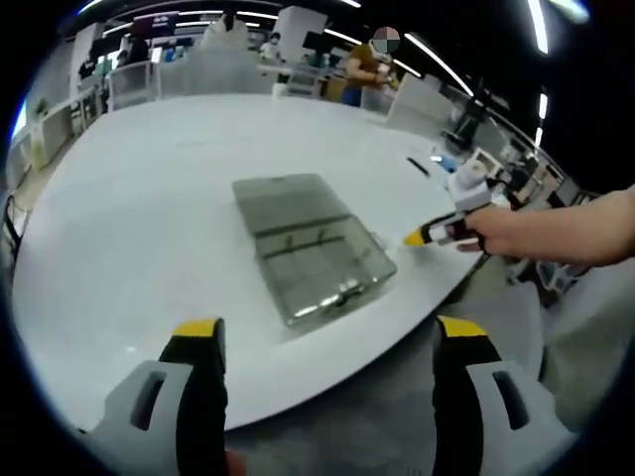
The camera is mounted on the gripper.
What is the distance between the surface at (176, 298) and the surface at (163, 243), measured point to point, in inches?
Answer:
About 3.7 in.
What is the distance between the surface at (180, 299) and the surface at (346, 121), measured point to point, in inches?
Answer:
About 38.2 in.
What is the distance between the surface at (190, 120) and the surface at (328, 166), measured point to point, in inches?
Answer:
About 19.6 in.
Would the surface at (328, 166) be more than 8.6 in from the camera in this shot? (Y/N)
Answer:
Y.
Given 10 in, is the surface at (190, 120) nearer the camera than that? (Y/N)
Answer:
N.
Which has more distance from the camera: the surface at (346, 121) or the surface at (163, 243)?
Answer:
The surface at (346, 121).
